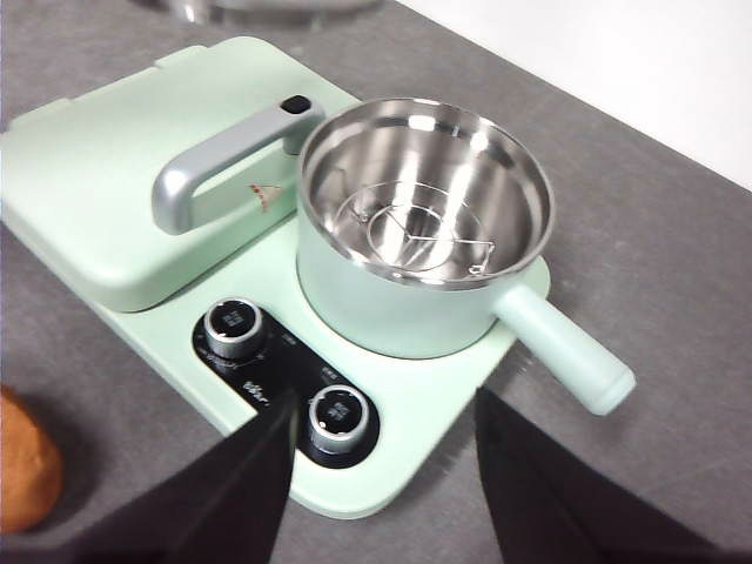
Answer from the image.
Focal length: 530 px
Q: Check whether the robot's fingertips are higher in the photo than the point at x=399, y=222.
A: No.
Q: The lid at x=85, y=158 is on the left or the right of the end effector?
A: Pretty sure it's left.
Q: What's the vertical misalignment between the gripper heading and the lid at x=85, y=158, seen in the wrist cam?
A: That's 0.020 m up, gripper frame.
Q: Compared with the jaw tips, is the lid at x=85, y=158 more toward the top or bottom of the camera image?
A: The lid at x=85, y=158 is nearer the top of the camera image than the jaw tips.
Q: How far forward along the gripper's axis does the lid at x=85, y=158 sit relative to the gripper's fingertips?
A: 0.259 m in the pointing direction.
